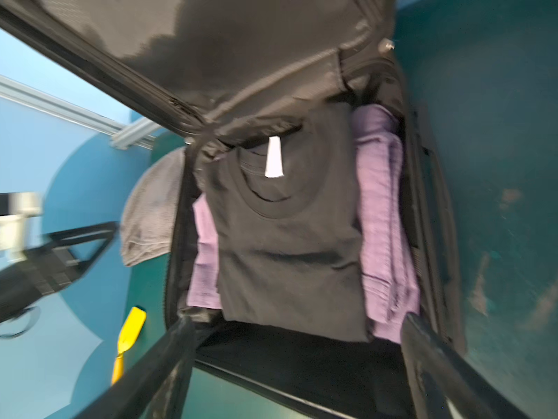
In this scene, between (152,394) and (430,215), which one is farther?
(430,215)

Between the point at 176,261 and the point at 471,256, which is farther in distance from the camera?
the point at 176,261

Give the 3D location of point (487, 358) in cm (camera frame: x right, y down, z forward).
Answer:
(20.3, 13.6, 22.4)

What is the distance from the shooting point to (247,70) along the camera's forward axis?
0.304 m

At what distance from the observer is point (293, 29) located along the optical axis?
247 mm

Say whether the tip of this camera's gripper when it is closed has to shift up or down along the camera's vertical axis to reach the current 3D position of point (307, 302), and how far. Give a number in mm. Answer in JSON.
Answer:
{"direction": "down", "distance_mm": 51}

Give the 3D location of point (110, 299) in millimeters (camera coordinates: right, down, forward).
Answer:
(-480, 239, 718)

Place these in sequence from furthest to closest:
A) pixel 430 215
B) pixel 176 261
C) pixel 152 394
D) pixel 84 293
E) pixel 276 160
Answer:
pixel 84 293
pixel 176 261
pixel 276 160
pixel 430 215
pixel 152 394

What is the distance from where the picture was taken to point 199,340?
363 millimetres

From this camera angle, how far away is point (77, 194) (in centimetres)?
67.3

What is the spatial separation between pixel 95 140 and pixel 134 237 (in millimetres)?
304

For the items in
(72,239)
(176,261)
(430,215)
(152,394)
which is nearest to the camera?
(152,394)

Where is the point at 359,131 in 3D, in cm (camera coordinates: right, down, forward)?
(8.7, -8.0, 24.5)

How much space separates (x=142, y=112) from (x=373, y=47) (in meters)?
0.338

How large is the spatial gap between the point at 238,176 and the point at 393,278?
241mm

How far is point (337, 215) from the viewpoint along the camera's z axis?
0.827ft

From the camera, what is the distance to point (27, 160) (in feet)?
1.987

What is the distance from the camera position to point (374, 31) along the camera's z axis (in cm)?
22.5

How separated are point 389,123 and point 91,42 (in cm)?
37.4

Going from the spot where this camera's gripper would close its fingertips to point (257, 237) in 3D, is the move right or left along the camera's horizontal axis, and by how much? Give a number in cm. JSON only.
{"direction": "left", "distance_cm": 3.3}

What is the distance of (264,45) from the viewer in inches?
10.60

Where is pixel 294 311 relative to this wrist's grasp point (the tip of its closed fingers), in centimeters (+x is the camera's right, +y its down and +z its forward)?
(1.4, 6.4, 17.8)

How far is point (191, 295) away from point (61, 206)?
522 mm

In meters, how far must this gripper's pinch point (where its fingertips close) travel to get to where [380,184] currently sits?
0.169

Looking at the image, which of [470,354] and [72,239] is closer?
[470,354]

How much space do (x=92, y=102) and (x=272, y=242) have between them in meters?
0.723

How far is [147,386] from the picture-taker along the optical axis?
0.072 m
